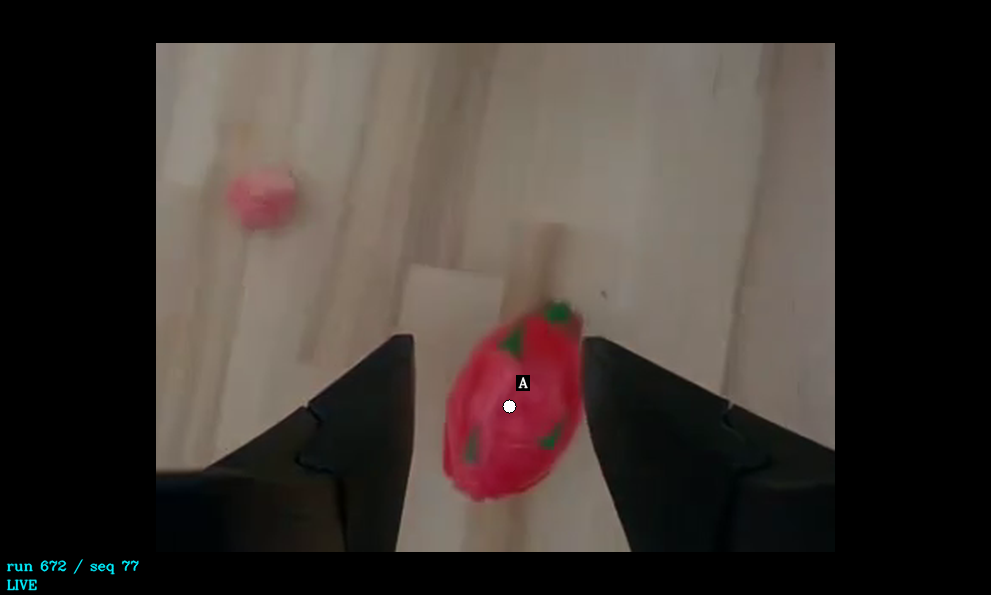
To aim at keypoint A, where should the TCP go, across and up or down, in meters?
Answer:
Move 0.009 meters right and 0.049 meters down.
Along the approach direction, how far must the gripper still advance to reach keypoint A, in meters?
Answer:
Roughly 0.060 meters ahead of the tips.
